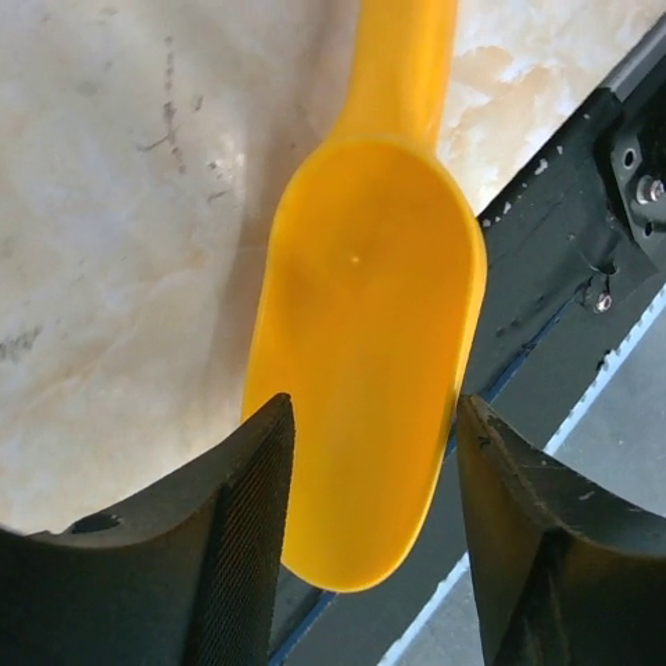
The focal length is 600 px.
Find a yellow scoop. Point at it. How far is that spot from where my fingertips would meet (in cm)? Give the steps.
Where the fingertips would meet: at (376, 411), depth ≈ 14.9 cm
Yellow scoop: at (372, 292), depth ≈ 16.2 cm
Forward = object depth - fingertip depth = 16.2 - 14.9 = 1.3 cm
Right of the fingertips ≈ -0.1 cm
Down from the fingertips ≈ -3.0 cm
Distance = √(forward² + right² + down²) = √(1.3² + (-0.1)² + (-3.0)²) = 3.3 cm
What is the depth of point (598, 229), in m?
0.27
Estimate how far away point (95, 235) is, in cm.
14.8
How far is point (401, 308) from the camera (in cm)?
15.8
